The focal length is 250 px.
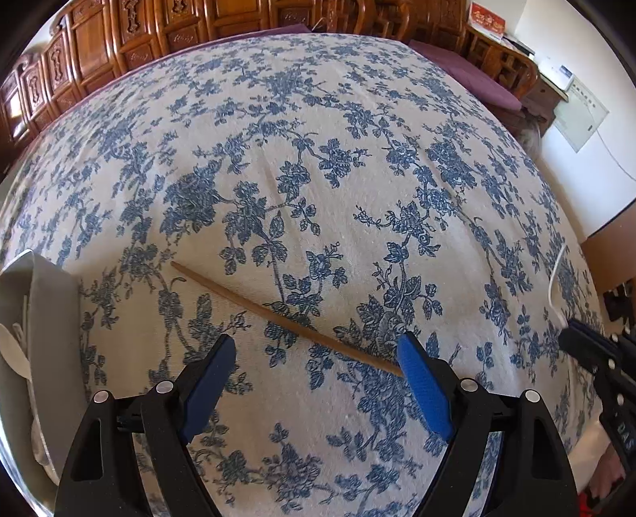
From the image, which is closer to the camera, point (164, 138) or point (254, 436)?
point (254, 436)

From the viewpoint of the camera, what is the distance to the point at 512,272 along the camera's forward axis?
0.509 ft

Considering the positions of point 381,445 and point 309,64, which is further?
point 309,64

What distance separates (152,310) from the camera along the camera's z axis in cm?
12.7

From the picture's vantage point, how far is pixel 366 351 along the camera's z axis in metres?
0.13

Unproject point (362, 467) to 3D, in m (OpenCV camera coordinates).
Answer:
(0.025, 0.115, 0.098)

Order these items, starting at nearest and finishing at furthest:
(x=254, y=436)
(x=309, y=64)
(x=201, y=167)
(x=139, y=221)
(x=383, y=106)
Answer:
1. (x=254, y=436)
2. (x=139, y=221)
3. (x=201, y=167)
4. (x=383, y=106)
5. (x=309, y=64)

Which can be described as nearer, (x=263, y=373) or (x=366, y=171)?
(x=263, y=373)

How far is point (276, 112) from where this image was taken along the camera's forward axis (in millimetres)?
210

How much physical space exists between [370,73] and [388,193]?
24.1 centimetres

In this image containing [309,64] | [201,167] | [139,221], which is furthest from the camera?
[309,64]

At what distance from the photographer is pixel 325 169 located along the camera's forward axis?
179 millimetres

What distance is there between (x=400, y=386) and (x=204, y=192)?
184mm

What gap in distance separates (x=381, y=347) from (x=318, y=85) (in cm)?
28.4

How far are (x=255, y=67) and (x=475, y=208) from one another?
1.086 ft

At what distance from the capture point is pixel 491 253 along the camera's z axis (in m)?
0.16

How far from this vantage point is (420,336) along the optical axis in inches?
5.19

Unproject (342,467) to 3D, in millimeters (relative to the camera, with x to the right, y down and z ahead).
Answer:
(14, 114, 98)

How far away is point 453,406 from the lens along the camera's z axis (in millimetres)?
61

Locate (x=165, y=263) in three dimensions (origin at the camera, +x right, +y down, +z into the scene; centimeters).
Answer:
(-10.1, 0.2, 14.1)

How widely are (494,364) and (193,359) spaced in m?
0.19

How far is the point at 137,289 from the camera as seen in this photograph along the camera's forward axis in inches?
5.18

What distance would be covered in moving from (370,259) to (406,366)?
70mm
